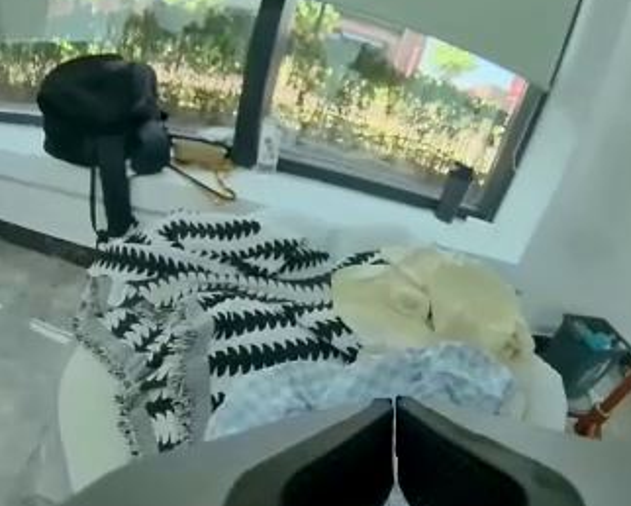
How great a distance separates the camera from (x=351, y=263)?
1.971 feet

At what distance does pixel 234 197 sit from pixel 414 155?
0.625 m

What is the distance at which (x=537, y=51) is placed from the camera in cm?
62.6

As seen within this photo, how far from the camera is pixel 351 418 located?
0.092 meters

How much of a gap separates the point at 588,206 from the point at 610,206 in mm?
94

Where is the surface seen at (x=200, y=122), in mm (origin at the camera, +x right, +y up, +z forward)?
(-416, 454, 1004)

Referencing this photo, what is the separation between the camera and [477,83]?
800 millimetres

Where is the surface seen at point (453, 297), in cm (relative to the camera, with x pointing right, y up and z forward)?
(22.1, -7.3, 44.0)

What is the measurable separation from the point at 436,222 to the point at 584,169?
48.5 centimetres

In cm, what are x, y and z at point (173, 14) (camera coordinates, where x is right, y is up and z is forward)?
(-50.7, 77.3, 81.6)

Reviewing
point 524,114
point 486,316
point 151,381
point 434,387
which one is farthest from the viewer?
point 524,114

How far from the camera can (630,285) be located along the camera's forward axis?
734mm

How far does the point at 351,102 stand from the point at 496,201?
2.021 feet

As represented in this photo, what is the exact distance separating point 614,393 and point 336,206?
890 mm

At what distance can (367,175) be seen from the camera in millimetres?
987

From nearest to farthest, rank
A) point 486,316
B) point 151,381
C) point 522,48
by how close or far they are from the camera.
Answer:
point 151,381 < point 486,316 < point 522,48

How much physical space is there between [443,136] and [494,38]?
358 millimetres

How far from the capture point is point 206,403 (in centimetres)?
37.0

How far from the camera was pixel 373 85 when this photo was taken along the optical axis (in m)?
0.867

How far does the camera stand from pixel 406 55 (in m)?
0.802

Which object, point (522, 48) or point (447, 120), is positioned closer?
point (522, 48)

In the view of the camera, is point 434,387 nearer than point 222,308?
Yes

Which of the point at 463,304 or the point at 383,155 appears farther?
the point at 383,155
